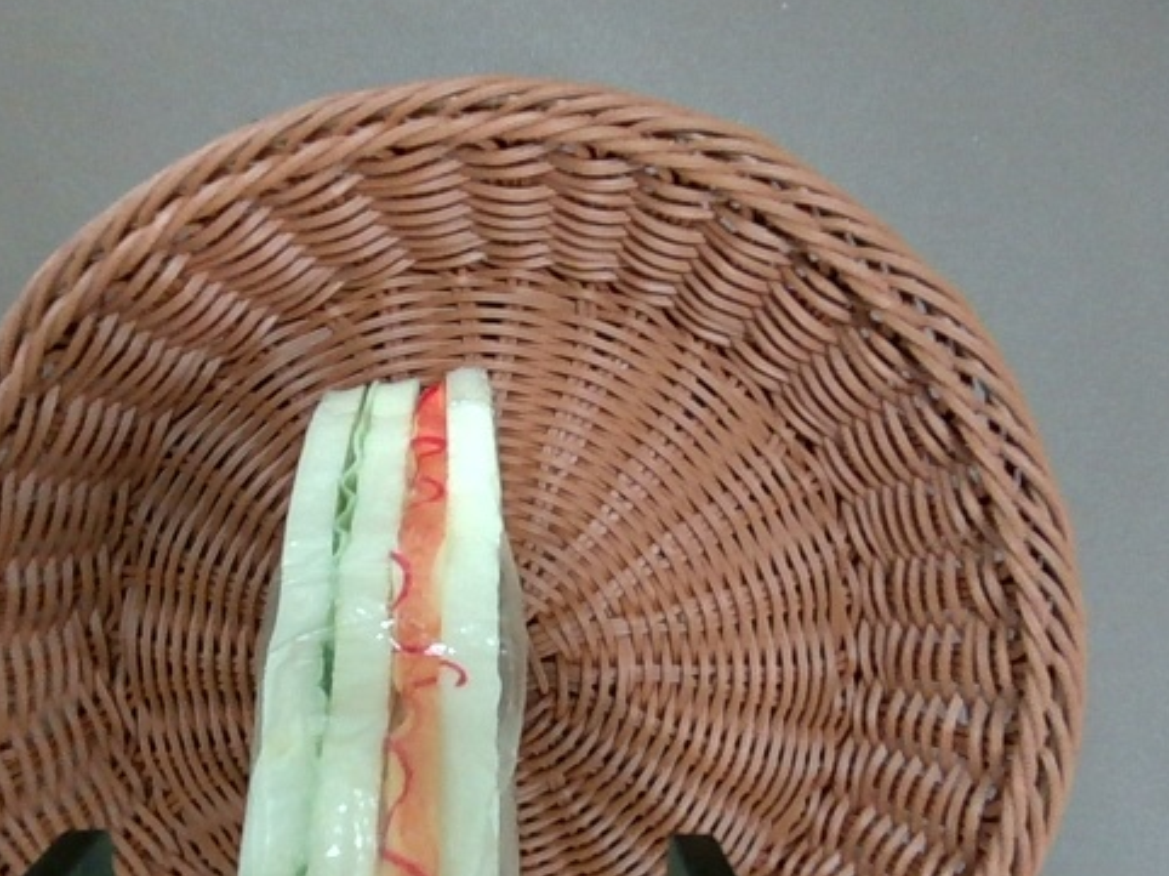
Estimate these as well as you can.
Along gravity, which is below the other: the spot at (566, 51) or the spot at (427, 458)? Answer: The spot at (566, 51)
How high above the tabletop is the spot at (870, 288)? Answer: ~59 mm
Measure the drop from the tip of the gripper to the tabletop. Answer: ~125 mm
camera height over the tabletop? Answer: ~278 mm
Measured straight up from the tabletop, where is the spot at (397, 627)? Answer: ~85 mm
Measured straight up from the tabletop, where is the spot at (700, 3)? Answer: ~0 mm
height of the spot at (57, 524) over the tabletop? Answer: ~29 mm
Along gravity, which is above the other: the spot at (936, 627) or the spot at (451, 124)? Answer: The spot at (451, 124)
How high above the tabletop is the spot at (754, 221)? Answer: ~50 mm
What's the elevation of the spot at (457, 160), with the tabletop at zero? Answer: ~45 mm
